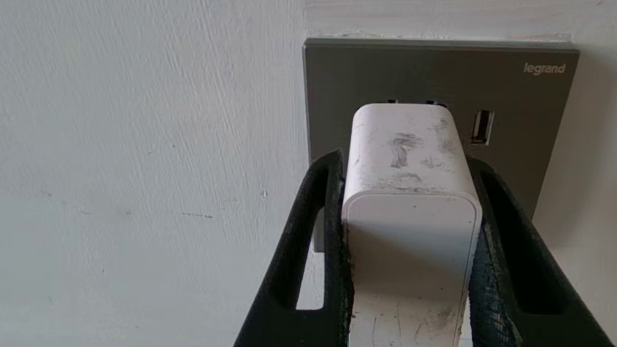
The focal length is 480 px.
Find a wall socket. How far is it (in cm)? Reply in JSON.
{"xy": [521, 110], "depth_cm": 16.1}
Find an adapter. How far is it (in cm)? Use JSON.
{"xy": [410, 240], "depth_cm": 10.2}
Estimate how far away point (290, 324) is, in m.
0.077
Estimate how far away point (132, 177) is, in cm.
19.3
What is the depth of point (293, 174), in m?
0.189
